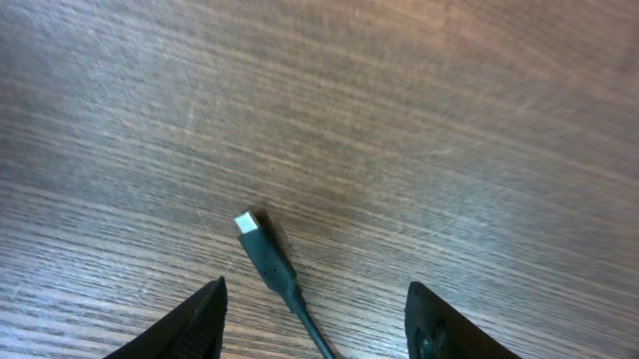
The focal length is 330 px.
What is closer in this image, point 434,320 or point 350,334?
point 434,320

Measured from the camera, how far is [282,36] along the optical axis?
11.1cm

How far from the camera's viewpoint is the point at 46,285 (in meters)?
0.11

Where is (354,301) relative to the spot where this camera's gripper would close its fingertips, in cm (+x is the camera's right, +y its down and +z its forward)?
(1.5, 1.2, 2.8)

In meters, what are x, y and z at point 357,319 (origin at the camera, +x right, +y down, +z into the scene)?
(0.016, 0.054, 0.123)

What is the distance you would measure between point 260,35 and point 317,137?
4.0 centimetres

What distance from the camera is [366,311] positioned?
12.3 cm

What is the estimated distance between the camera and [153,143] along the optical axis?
11.1cm

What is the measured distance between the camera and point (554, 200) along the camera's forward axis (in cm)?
12.6

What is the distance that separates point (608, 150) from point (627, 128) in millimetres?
11

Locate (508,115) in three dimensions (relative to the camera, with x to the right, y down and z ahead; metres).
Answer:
(0.072, -0.024, 0.121)

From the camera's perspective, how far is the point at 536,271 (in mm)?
128

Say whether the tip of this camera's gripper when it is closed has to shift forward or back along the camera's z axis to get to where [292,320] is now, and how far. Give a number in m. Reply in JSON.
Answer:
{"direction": "forward", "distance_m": 0.026}

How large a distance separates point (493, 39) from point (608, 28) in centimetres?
4.5

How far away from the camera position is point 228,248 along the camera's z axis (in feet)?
0.38

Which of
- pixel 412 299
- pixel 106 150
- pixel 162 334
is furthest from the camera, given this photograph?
pixel 106 150

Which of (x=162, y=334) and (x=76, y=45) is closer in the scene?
(x=162, y=334)

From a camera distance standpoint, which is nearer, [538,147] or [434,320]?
[434,320]

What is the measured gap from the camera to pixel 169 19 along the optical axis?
107 mm

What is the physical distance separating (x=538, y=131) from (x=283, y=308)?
0.386ft

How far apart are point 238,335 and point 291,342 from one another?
2.0 centimetres

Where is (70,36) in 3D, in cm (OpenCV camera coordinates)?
(-8.1, -4.7, 10.5)

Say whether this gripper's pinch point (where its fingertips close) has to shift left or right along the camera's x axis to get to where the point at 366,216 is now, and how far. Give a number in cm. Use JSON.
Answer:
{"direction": "right", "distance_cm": 1.9}

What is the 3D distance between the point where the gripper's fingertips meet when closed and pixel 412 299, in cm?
2.7

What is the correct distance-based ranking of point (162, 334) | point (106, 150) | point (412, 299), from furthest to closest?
1. point (106, 150)
2. point (412, 299)
3. point (162, 334)

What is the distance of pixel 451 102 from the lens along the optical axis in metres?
0.12
